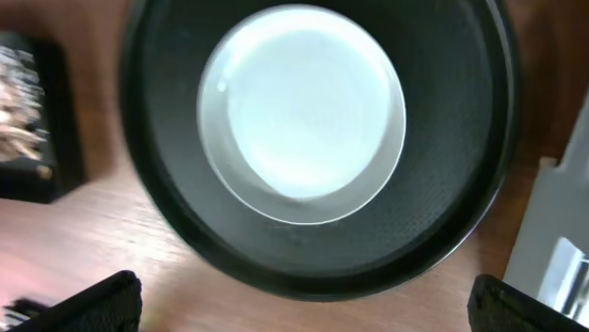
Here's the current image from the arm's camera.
Of the two, the spot at (18, 279) and the spot at (219, 321), the one nearest the camera is the spot at (219, 321).
Looking at the spot at (64, 298) and the spot at (504, 97), the one further back is the spot at (64, 298).
The vector from the spot at (215, 254) to the spot at (504, 97) has a length of 311 millimeters.
The real-world distance between the spot at (64, 298) and the spot at (45, 158) is approximately 215 millimeters.
The distance from the spot at (18, 279) to the spot at (219, 321) is 342 millimeters.
The estimated depth of the spot at (254, 66) from the camera is 313 millimeters.
